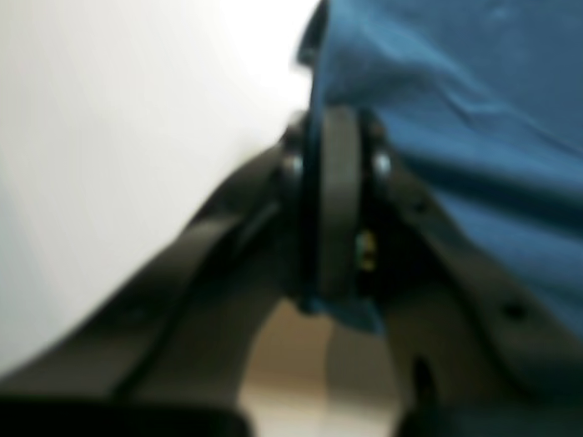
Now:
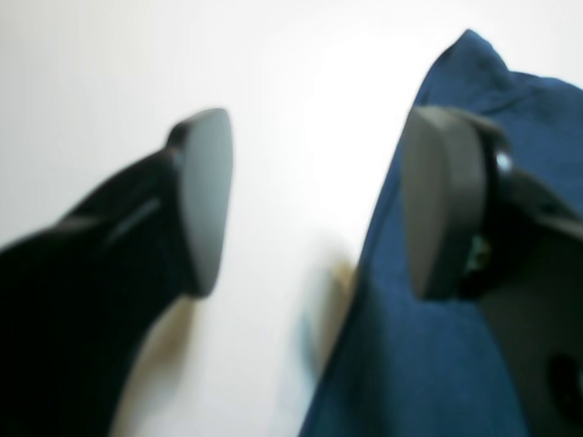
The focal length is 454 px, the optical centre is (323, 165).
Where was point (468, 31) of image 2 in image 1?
out of view
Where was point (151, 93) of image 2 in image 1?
out of view
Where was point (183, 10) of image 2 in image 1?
out of view
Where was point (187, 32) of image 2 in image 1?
out of view
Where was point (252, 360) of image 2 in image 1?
out of view
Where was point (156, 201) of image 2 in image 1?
on the gripper
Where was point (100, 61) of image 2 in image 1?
out of view
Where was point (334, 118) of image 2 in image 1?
out of view
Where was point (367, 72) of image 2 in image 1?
out of view
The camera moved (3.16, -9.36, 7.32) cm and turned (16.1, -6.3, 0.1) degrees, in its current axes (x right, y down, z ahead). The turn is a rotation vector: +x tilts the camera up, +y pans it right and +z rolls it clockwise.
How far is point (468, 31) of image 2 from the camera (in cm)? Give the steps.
In image 1: out of view, so can't triangulate
Estimated depth ≈ 21.0 cm
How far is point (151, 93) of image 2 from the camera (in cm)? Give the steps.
In image 1: out of view, so can't triangulate
Estimated depth ≈ 19.9 cm
